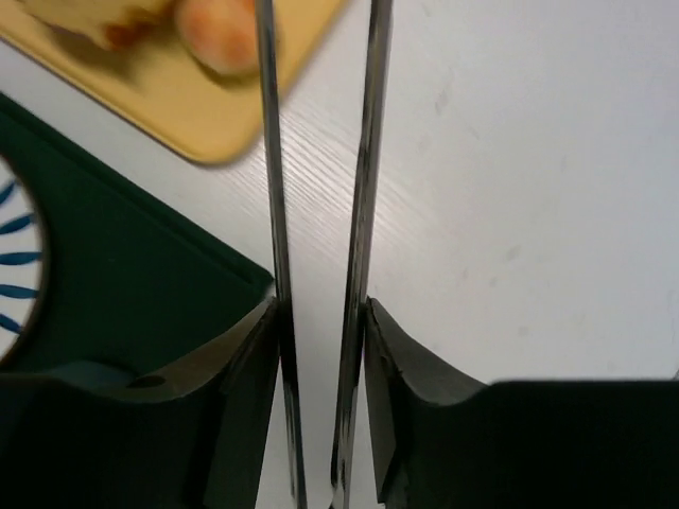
Would the NumPy slice img[:, img.shape[1] // 2:] include the part of the yellow tray seen at (154, 85)?

no

Which image direction, left or right, takes a centred tool toward the yellow tray seen at (154, 85)?

left

